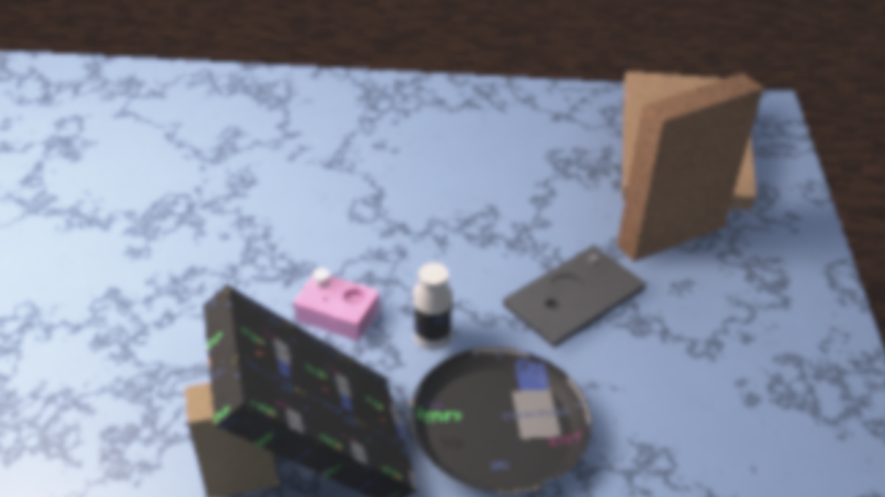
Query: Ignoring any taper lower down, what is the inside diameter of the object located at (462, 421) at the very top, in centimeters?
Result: ~17.7 cm
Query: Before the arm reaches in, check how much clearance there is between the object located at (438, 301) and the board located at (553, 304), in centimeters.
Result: ~7.2 cm
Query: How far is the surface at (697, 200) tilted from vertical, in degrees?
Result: ~0 degrees
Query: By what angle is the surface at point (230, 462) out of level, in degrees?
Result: ~90 degrees
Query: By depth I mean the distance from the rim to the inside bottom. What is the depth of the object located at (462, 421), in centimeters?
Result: ~1.8 cm
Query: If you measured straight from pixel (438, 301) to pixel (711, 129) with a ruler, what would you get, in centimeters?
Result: ~36.2 cm
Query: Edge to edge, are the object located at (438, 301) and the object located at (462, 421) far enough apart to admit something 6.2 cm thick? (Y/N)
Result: N
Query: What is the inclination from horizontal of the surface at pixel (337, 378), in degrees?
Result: ~50 degrees
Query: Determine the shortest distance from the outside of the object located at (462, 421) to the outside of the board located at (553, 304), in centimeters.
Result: ~4.0 cm
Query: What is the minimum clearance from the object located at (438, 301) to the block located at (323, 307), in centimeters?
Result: ~5.0 cm
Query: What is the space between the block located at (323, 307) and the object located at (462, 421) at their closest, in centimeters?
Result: ~9.9 cm
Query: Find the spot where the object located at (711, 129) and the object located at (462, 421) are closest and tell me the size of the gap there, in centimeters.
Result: ~21.3 cm
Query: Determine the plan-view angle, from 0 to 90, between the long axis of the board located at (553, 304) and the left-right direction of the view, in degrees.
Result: ~40 degrees
